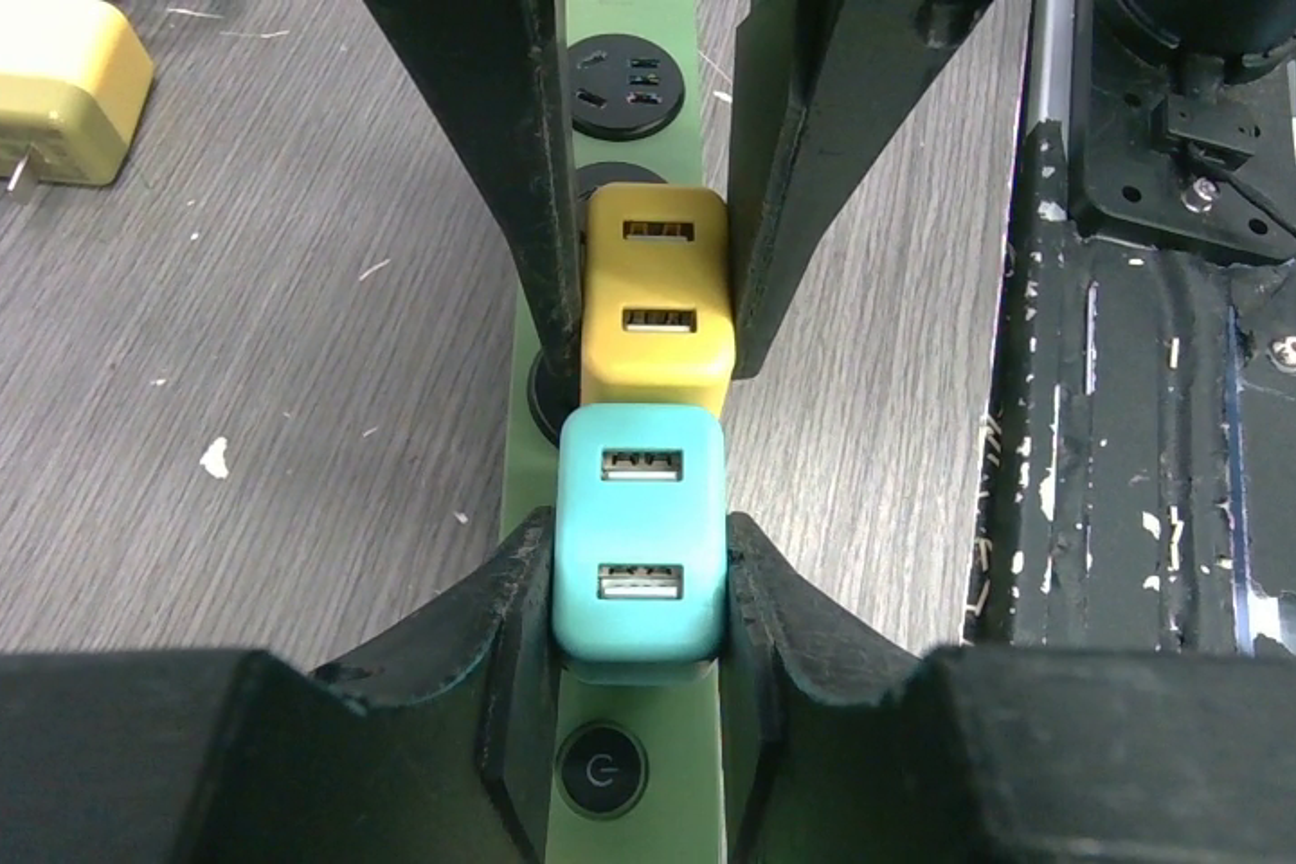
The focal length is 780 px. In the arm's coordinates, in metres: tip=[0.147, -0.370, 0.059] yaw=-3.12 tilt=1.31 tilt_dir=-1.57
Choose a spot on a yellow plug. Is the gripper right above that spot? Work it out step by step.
Yellow plug: at (657, 332)
Where the gripper would land: (636, 530)
Offset right in the picture ≈ 0.001 m
Offset up in the picture ≈ 0.023 m
Picture right, in the arm's axes = (cos(yaw), sin(yaw)) = (cos(-3.12), sin(-3.12)) = (-1.000, -0.022)
Picture up, in the arm's axes = (-sin(yaw), cos(yaw)) = (0.022, -1.000)
Move = offset right * picture right + offset up * picture up = 0.001 * (-1.000, -0.022) + 0.023 * (0.022, -1.000) = (0.000, -0.023) m
Target = tip + move = (0.147, -0.370) + (0.000, -0.023) = (0.147, -0.393) m
Distance to move = sqrt(0.000^2 + (-0.023)^2) = 0.023 m
Lined up (within 0.02 m)? 0.023 >= 0.02, so no
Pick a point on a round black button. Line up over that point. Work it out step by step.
Round black button: at (600, 755)
Where the gripper would land: (636, 530)
Offset right in the picture ≈ -0.006 m
Offset up in the picture ≈ -0.040 m
Picture right, in the arm's axes = (cos(yaw), sin(yaw)) = (cos(-3.12), sin(-3.12)) = (-1.000, -0.022)
Picture up, in the arm's axes = (-sin(yaw), cos(yaw)) = (0.022, -1.000)
Move = offset right * picture right + offset up * picture up = -0.006 * (-1.000, -0.022) + (-0.040) * (0.022, -1.000) = (0.005, 0.040) m
Target = tip + move = (0.147, -0.370) + (0.005, 0.040) = (0.152, -0.330) m
Distance to move = sqrt(0.005^2 + 0.040^2) = 0.040 m
Already lined up (within 0.02 m)? 0.040 >= 0.02, so no
